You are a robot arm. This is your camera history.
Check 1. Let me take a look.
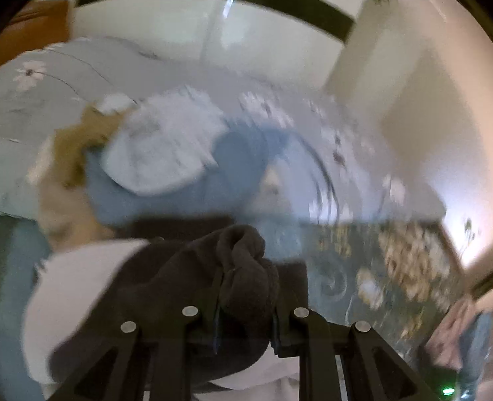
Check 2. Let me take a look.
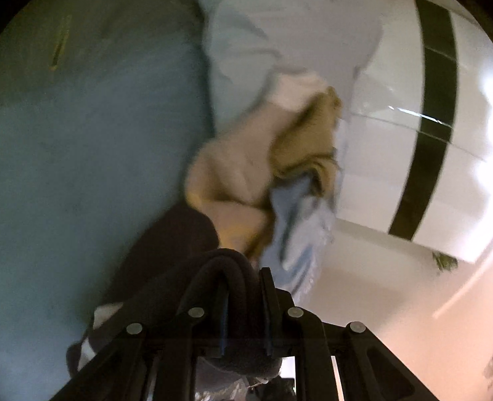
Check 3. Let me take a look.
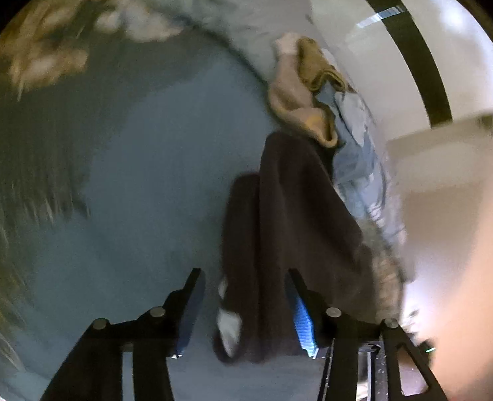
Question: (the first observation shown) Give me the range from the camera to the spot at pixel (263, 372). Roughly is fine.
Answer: 17 cm, roughly.

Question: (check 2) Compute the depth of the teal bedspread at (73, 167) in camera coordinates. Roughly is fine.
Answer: Around 11 cm.

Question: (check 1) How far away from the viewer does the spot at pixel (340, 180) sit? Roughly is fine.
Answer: Its depth is about 39 cm.

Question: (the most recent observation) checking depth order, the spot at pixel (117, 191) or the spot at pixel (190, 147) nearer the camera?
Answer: I'd say the spot at pixel (117, 191).

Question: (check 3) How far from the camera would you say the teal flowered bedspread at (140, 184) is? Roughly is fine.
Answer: Maybe 18 cm.

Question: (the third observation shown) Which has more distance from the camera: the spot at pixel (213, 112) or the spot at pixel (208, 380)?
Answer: The spot at pixel (213, 112), I'd say.

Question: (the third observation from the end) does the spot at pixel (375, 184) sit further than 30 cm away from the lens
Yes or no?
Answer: yes

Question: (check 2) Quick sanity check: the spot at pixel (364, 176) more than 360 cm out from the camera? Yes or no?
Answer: no

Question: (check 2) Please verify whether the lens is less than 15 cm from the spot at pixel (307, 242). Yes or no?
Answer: no

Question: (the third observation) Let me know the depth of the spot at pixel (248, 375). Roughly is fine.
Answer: Around 19 cm.

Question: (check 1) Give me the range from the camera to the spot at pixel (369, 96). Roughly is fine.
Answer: About 109 cm from the camera.

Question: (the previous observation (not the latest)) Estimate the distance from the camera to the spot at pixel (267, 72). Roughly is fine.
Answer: The spot at pixel (267, 72) sits about 16 cm away.

